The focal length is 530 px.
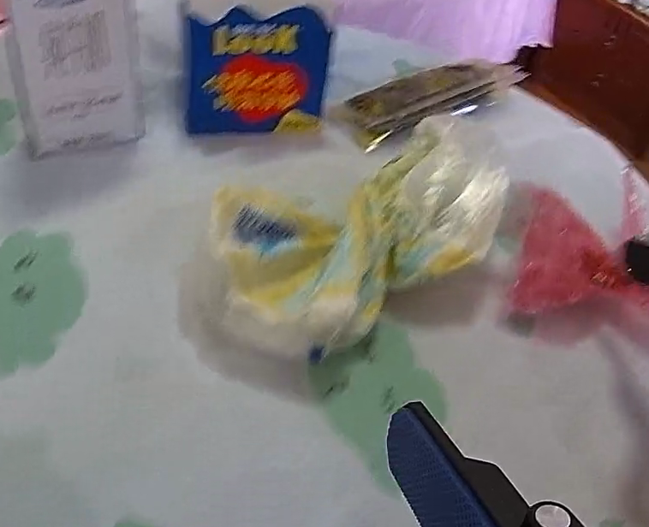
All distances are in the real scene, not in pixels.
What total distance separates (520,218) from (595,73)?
181.6 cm

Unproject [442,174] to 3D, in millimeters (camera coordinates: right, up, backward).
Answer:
(47, 34, -203)

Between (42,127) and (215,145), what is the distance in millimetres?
86

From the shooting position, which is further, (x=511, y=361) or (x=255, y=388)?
(x=511, y=361)

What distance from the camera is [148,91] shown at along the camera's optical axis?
0.279m

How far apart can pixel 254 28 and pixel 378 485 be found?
0.646 feet

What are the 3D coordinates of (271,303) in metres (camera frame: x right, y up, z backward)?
(-0.017, -0.013, -0.171)

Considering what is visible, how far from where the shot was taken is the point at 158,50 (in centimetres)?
31.3

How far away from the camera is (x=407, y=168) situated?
209mm

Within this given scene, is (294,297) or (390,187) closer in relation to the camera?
(294,297)

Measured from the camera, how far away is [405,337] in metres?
0.195

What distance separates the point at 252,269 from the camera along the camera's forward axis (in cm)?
17.4

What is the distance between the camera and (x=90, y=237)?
0.649 feet

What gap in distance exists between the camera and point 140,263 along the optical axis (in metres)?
0.195

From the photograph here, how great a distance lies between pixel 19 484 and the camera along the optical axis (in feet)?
0.421

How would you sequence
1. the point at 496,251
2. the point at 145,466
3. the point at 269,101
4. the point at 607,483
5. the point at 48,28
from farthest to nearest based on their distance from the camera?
the point at 269,101
the point at 496,251
the point at 48,28
the point at 607,483
the point at 145,466

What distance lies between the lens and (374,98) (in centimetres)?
29.0

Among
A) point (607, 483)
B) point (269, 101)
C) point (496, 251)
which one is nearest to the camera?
point (607, 483)

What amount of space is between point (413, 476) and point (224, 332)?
0.315 feet

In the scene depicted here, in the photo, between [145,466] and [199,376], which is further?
[199,376]

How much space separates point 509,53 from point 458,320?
5.518ft

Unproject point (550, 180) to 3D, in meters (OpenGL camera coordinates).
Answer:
(0.128, 0.044, -0.273)

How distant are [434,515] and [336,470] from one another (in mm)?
66
